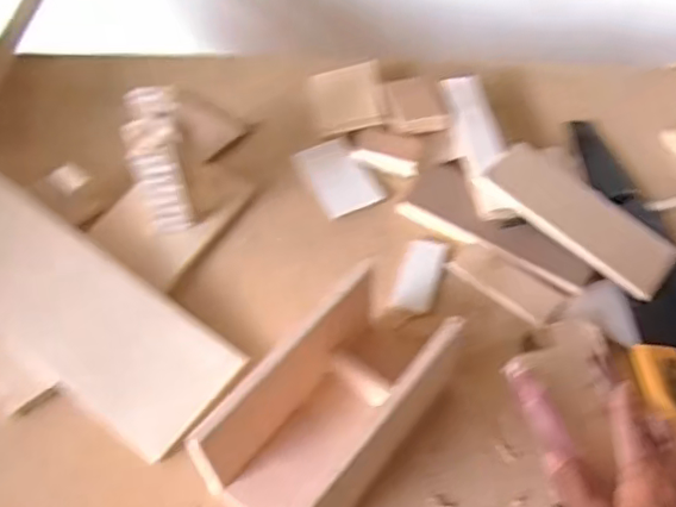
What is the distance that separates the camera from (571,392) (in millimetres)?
424

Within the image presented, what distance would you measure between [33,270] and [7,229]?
4.7 centimetres

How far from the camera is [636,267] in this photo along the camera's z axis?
55.7cm

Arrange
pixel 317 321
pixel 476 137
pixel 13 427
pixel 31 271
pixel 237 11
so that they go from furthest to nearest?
pixel 237 11 > pixel 476 137 > pixel 31 271 > pixel 13 427 > pixel 317 321

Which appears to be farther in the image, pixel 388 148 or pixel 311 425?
pixel 388 148

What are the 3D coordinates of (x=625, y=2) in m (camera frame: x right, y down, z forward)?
(0.401, -0.350, 0.919)

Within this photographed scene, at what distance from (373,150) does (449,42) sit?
1.493 ft

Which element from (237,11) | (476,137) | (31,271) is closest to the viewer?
(31,271)

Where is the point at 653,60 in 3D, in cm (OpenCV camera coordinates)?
(43.5, -26.6, 90.4)

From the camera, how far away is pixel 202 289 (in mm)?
575

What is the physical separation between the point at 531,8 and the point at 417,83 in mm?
423

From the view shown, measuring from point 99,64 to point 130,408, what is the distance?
1.404ft

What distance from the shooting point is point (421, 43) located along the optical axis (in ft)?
3.411

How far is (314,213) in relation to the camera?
0.630 metres

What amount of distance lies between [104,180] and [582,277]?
0.442m

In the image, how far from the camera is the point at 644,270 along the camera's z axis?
1.824ft

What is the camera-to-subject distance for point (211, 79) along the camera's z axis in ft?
2.507

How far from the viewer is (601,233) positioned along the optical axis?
0.575 metres

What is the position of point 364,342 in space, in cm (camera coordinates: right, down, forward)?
(2.1, 7.0, 53.4)

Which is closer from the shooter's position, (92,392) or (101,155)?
(92,392)

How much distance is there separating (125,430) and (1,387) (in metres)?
0.102

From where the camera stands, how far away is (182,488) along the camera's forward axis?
1.581 ft

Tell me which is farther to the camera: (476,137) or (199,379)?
(476,137)
